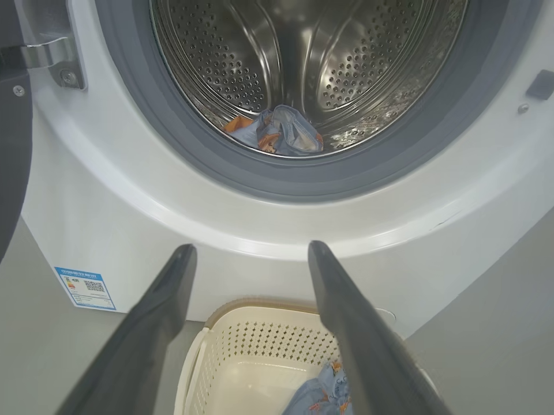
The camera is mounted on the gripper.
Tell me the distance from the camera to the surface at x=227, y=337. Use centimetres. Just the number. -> 41.9
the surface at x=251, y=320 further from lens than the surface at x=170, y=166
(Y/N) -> Y
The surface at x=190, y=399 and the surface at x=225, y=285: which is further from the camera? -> surface at x=225, y=285
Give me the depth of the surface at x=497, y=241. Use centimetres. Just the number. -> 34.8
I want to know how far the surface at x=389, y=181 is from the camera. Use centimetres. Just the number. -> 30.7
